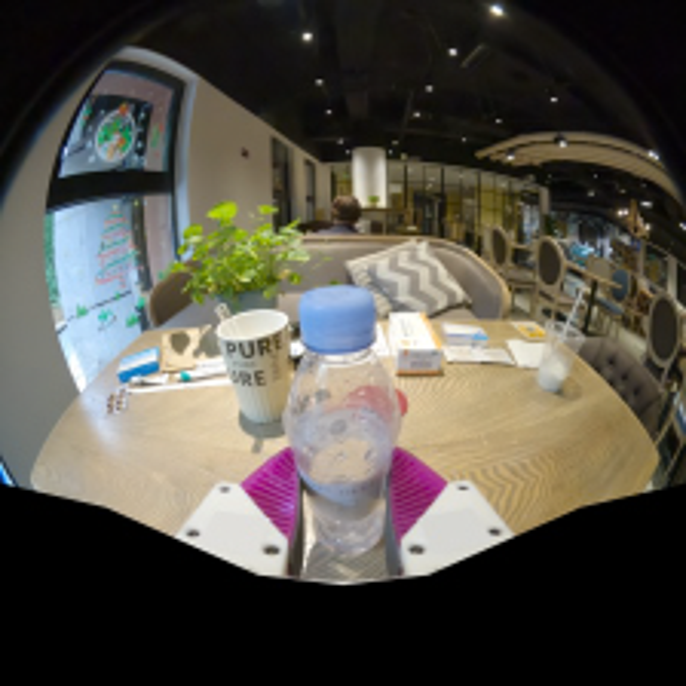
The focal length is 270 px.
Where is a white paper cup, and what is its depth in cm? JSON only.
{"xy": [255, 344], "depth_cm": 27.9}
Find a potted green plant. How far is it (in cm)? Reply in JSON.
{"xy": [231, 264], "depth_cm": 45.8}
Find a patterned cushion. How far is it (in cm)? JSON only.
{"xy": [411, 280], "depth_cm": 123.0}
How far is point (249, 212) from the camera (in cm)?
249.0
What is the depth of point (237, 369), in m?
0.291
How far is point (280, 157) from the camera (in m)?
3.377
